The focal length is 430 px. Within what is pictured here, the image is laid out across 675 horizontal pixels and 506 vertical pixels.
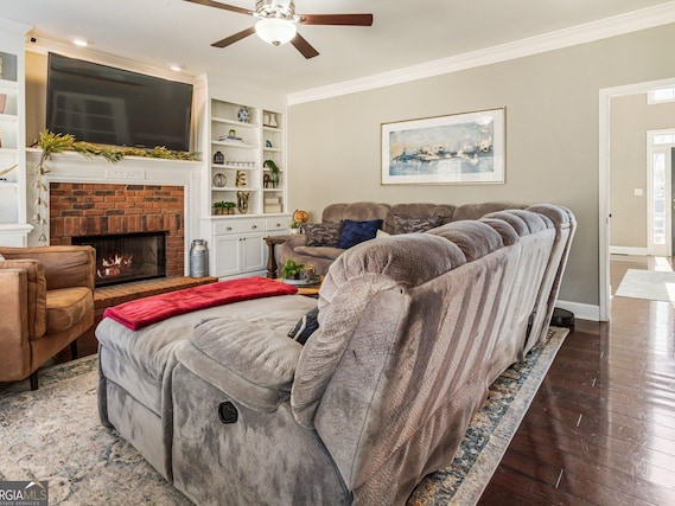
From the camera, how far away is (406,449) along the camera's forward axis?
1.31m

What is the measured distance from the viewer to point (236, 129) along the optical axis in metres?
5.99

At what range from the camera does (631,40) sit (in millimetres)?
3542

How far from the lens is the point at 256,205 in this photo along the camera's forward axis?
609 centimetres

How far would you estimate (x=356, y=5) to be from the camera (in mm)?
3347

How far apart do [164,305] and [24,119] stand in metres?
3.01

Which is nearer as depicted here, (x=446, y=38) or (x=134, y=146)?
(x=446, y=38)

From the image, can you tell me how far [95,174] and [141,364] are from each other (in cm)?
356

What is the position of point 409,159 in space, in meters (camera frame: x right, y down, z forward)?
(0.84, -1.08, 4.99)

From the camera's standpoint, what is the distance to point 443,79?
15.3 feet

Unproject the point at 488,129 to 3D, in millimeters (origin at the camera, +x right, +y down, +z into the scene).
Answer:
(1543, -1262, 4390)

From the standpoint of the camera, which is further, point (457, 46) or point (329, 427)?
point (457, 46)

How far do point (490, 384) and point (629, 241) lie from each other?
24.6ft

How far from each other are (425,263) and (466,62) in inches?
162

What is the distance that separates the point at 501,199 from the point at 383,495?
3682mm

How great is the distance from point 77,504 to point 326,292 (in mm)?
1293

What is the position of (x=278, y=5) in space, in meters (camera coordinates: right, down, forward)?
(-0.36, -1.53, 2.69)

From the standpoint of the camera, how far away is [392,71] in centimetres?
499

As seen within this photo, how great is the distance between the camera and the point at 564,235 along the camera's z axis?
8.84ft

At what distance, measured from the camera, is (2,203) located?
4.04 m

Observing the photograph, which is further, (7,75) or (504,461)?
(7,75)

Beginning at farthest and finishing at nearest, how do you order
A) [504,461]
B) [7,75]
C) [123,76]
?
[123,76] > [7,75] > [504,461]

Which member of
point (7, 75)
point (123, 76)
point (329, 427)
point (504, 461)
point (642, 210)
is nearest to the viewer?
point (329, 427)
